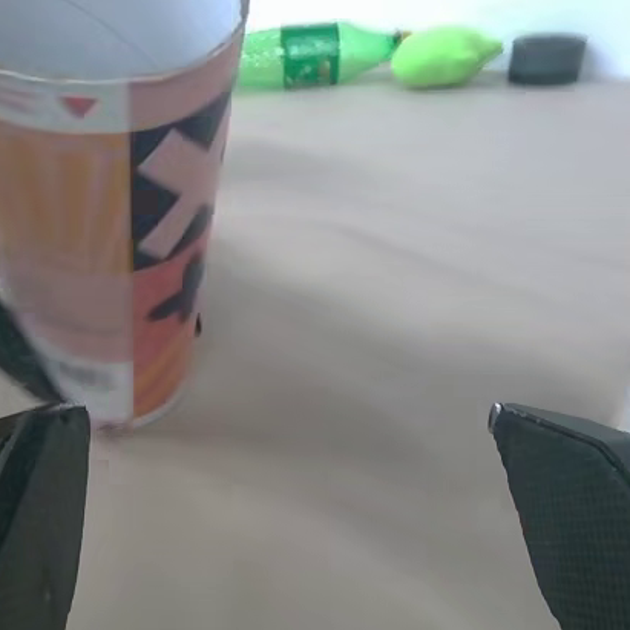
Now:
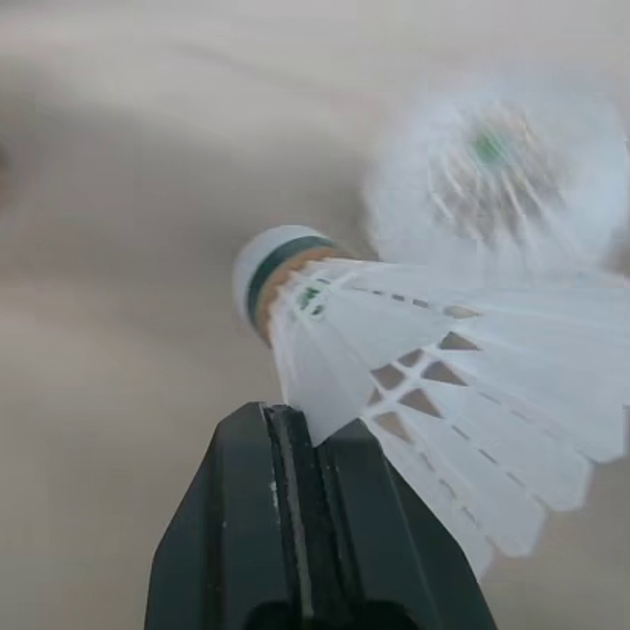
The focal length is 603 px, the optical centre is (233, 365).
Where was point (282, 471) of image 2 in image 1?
on the gripper
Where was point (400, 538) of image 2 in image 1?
on the gripper
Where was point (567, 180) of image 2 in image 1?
out of view
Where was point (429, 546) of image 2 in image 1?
on the gripper
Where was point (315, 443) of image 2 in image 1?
on the gripper
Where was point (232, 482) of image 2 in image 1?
on the gripper
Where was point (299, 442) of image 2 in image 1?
on the gripper
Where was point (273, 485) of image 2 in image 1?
on the gripper
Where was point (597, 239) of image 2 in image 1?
out of view
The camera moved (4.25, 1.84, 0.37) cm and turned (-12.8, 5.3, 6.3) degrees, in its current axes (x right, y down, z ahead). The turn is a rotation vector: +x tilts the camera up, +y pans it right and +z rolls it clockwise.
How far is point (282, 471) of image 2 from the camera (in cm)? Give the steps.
Same point in image 1: it moves with the camera, so can't triangulate
Depth ≈ 7.0 cm
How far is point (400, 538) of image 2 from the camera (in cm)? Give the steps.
Same point in image 1: it moves with the camera, so can't triangulate
Depth ≈ 6.2 cm
